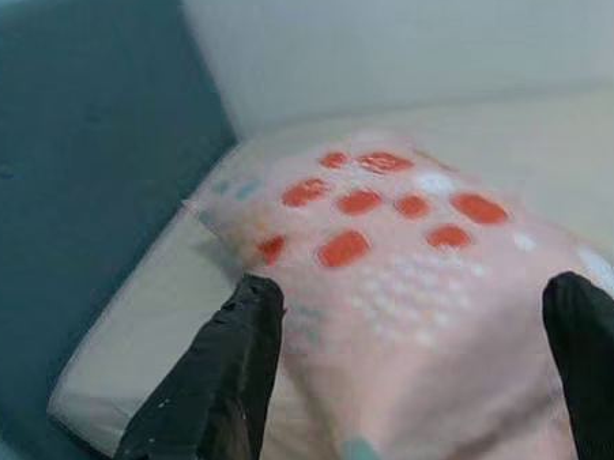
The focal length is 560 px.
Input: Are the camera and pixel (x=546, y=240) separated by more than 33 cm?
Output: Yes
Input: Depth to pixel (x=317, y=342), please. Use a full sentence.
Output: The estimated depth of pixel (x=317, y=342) from the camera is 57.1 cm.
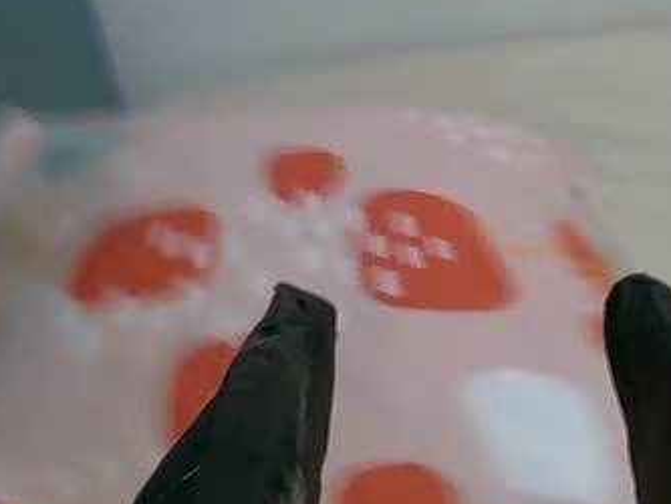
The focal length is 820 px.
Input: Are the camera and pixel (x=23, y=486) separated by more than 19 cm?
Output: Yes
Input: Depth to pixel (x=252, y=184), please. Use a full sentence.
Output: The estimated depth of pixel (x=252, y=184) from the camera is 38.1 cm.
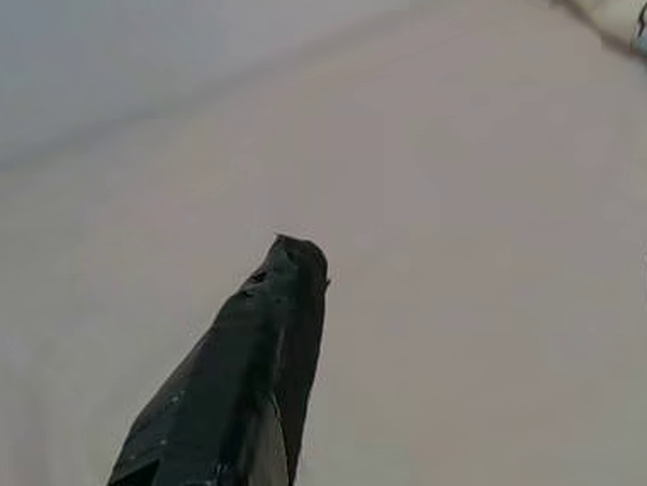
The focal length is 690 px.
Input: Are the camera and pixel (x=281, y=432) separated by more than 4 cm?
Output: Yes
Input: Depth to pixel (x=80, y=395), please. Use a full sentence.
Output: The estimated depth of pixel (x=80, y=395) from the camera is 50.1 cm.
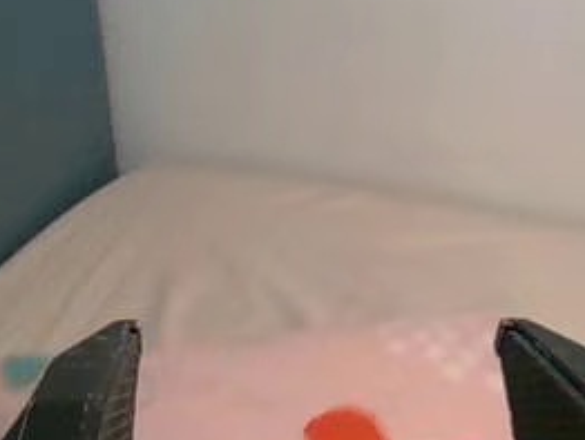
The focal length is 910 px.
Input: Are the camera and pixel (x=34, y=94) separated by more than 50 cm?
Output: Yes
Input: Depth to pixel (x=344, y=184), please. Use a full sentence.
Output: The estimated depth of pixel (x=344, y=184) from the camera is 100.4 cm.
